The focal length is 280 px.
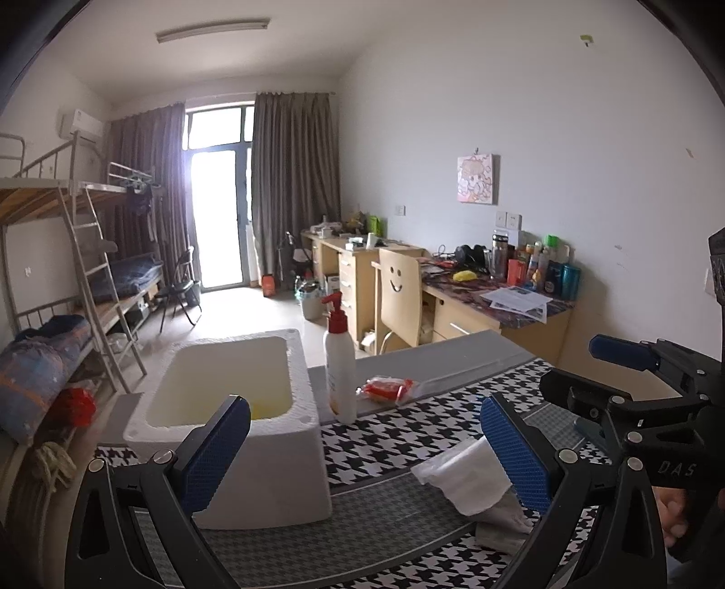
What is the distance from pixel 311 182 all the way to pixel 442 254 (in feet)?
7.878

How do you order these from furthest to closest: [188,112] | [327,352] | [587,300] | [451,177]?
1. [188,112]
2. [451,177]
3. [587,300]
4. [327,352]

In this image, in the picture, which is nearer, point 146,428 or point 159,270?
point 146,428

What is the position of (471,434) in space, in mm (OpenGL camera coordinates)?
(154, -171, -355)

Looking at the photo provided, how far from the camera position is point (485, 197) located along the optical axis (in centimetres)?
129.3

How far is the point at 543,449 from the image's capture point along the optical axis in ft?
0.217

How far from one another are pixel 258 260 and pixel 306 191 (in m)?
1.053

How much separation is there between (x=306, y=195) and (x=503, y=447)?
360.5 cm

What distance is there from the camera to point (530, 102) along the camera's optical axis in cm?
84.4

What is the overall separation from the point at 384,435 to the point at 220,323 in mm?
2474

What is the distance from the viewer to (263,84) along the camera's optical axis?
2.442 m

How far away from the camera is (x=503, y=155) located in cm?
111.2

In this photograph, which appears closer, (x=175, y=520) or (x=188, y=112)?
(x=175, y=520)

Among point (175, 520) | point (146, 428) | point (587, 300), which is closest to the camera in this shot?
point (175, 520)

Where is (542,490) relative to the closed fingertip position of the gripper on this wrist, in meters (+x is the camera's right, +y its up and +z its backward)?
(0.051, -0.015, 0.075)

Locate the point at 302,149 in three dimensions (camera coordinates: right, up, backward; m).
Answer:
(-0.788, 2.079, -2.998)

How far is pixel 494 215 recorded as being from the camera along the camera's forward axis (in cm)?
128.3

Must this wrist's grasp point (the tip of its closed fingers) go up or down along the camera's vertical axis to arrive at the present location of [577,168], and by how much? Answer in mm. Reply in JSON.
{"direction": "up", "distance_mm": 636}

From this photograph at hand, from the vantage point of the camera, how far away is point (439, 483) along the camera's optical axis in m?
0.254

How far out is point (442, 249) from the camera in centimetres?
156.8

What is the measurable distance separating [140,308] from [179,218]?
1.204 meters

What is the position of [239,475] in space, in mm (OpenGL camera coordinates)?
(-98, -124, -176)

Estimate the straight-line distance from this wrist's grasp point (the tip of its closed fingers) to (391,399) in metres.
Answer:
0.308

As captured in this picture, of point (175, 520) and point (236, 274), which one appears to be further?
point (236, 274)

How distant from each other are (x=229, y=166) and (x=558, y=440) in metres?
3.834

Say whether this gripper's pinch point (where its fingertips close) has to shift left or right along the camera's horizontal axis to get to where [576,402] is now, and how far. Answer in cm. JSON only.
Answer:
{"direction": "right", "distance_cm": 9.4}

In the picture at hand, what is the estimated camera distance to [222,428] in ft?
0.269
